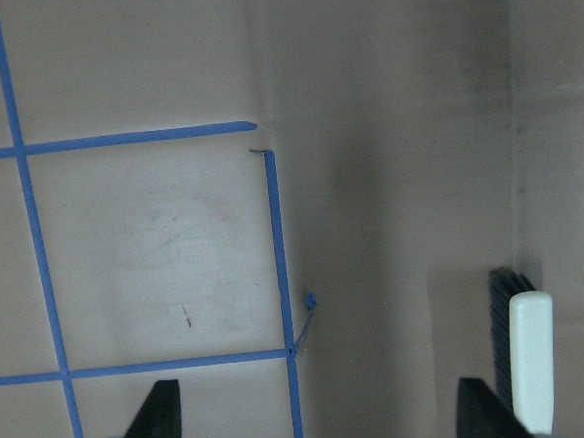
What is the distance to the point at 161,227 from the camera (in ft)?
1.491

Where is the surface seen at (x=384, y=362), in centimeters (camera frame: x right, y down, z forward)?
(9.9, 15.3, 48.3)

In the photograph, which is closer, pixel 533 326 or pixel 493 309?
pixel 533 326

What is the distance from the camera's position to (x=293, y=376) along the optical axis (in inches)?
19.02

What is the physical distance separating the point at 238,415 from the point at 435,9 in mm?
456

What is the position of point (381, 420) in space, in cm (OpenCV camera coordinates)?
(9.7, 22.1, 49.4)

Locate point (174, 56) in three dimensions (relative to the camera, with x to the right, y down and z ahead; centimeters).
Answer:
(-11.0, -15.3, 42.8)

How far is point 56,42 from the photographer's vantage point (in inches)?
16.70

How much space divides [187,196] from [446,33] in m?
0.292

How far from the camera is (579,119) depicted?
44.6 cm

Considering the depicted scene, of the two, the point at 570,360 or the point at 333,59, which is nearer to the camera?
the point at 333,59

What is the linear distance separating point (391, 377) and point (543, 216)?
22.9 cm

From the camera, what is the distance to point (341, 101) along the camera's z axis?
0.438m

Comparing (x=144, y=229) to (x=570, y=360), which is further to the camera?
(x=570, y=360)

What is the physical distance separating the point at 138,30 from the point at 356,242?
291 millimetres

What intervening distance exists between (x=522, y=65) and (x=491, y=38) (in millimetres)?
40

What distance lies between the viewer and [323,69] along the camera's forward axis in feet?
1.420

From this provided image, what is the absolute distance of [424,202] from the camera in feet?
1.495

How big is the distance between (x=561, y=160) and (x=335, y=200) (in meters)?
0.227

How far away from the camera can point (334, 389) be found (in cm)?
48.7

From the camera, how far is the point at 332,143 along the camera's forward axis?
0.444 metres
